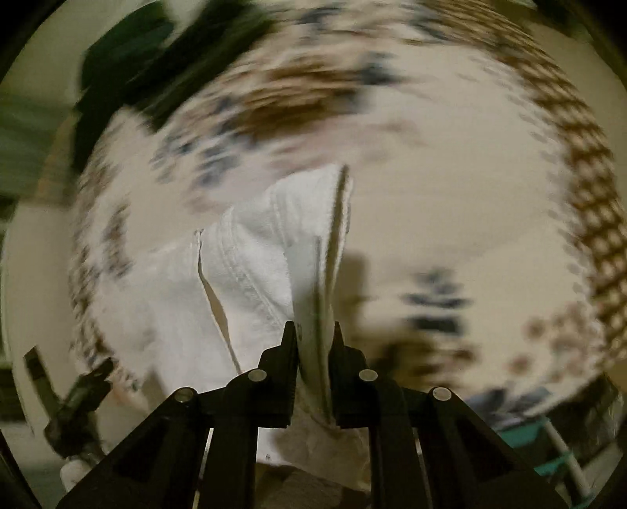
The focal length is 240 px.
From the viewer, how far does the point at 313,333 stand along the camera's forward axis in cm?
10.0

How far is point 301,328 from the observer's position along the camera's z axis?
0.10m

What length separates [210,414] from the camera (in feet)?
0.21

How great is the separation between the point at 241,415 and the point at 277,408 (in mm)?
13

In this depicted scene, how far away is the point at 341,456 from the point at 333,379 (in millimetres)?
91

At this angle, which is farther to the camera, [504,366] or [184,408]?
[504,366]

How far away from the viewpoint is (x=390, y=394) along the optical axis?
6.8 centimetres

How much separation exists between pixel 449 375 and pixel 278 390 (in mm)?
159

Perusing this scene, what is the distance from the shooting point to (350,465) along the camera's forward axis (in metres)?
0.12

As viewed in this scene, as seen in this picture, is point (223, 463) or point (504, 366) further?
point (504, 366)

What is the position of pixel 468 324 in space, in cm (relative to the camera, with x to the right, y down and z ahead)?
(12.3, 4.4, 15.5)

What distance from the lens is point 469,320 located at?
15.4 centimetres

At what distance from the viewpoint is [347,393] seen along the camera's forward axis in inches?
2.97

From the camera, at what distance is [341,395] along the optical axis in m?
0.07

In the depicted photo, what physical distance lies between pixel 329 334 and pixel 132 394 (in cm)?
58.4

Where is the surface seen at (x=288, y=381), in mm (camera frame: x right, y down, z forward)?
(-9, 42, 81)
